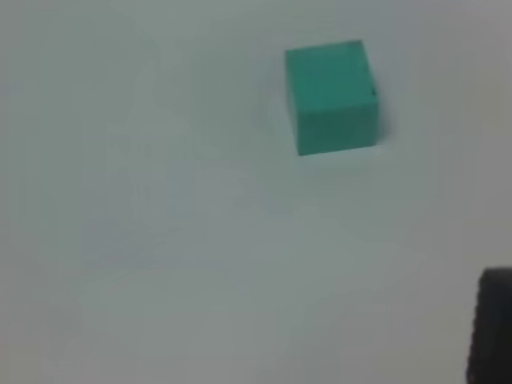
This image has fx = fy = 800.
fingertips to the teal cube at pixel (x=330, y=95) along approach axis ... 0.27 m
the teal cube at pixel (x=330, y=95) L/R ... right
